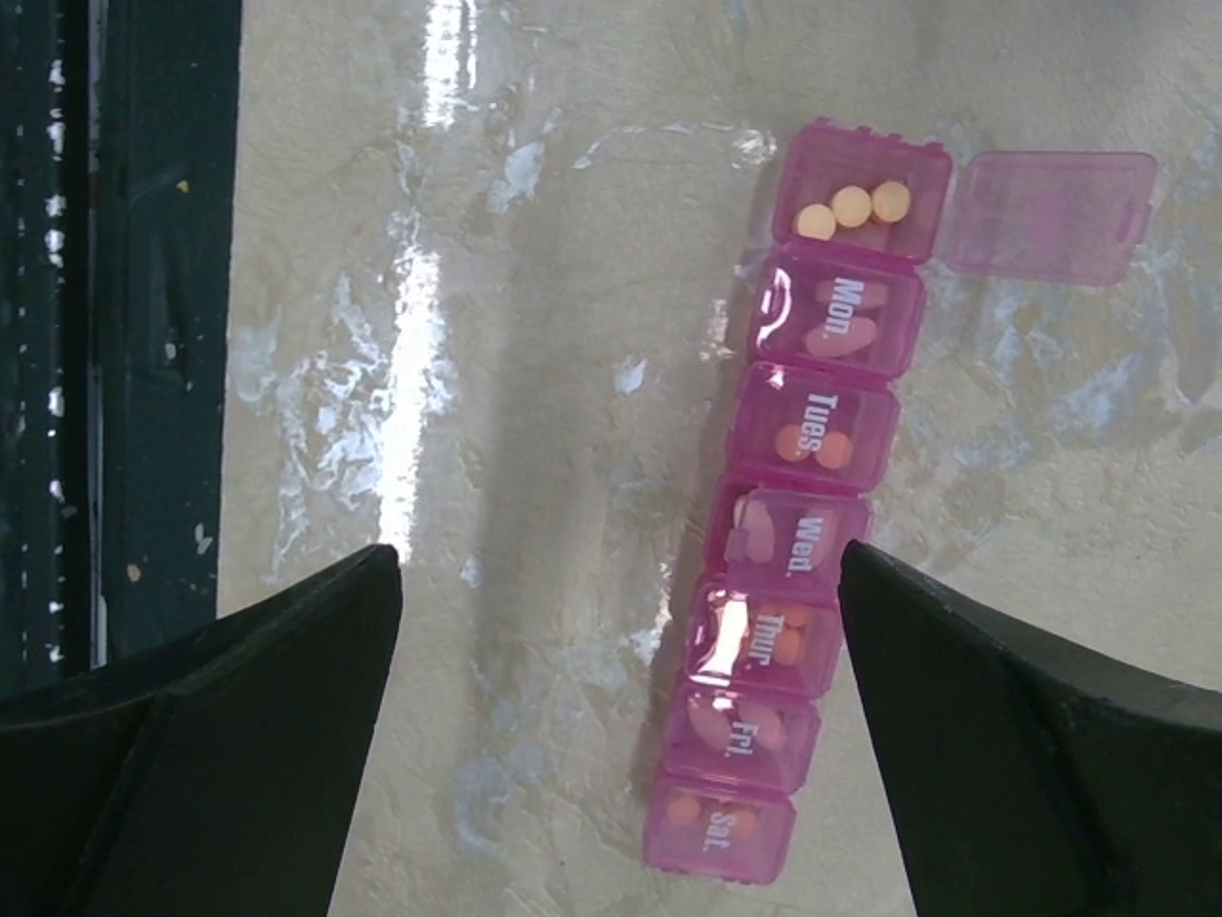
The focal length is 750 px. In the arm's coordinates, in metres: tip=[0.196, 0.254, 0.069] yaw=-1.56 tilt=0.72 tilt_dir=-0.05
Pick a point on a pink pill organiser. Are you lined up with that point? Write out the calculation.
Pink pill organiser: at (1062, 218)
Where the gripper would land if lowered vertically: (610, 499)
Offset right in the image ≈ 0.098 m
Offset up in the image ≈ 0.070 m
Image right, in the arm's axes = (cos(yaw), sin(yaw)) = (cos(-1.56), sin(-1.56)) = (0.011, -1.000)
Image up, in the arm's axes = (-sin(yaw), cos(yaw)) = (1.000, 0.011)
Move = offset right × image right + offset up × image up = 0.098 × (0.011, -1.000) + 0.070 × (1.000, 0.011) = (0.071, -0.097) m
Goal = tip + move = (0.196, 0.254) + (0.071, -0.097) = (0.267, 0.157) m
Length of the move = √(0.071² + (-0.097)²) = 0.120 m
Lined up (within 0.02 m)? 0.120 ≥ 0.02, so no
